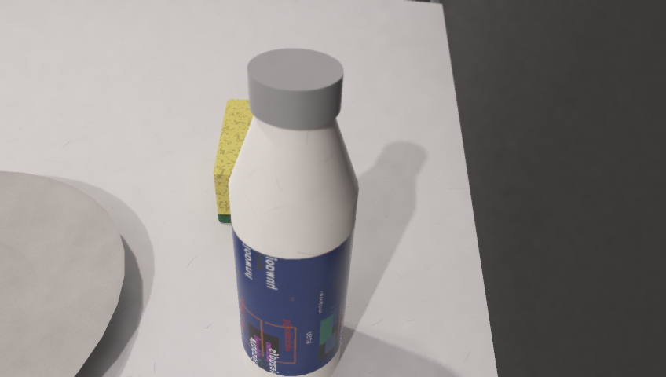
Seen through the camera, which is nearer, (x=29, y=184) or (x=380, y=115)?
(x=29, y=184)

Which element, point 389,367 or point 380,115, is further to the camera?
point 380,115

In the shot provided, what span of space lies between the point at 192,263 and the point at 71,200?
84 mm

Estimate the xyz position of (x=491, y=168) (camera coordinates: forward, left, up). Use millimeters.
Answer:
(307, -96, 12)

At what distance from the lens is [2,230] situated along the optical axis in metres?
0.294

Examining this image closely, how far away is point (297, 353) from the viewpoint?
21.2 cm

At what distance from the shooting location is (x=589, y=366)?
0.513 ft

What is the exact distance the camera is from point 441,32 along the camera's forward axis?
1.946 feet

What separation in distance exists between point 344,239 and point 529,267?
9.0cm

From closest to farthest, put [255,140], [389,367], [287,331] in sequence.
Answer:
[255,140] → [287,331] → [389,367]

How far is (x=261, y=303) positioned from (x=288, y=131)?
0.075m

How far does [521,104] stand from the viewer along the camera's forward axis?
0.261 m

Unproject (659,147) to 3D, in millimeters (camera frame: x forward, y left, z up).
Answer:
(133, -86, 11)

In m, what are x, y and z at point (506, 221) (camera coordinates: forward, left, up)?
(0.263, -0.090, -0.017)

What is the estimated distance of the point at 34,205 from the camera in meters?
0.302

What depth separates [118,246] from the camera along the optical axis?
0.896 feet

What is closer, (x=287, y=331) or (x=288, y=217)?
(x=288, y=217)

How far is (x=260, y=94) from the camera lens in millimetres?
151

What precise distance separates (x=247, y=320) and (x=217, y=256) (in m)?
0.093

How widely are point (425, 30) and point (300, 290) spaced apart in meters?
0.481

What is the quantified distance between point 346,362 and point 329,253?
0.090 m

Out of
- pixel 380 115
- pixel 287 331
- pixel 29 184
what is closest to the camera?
pixel 287 331

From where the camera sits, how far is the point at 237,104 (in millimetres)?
354
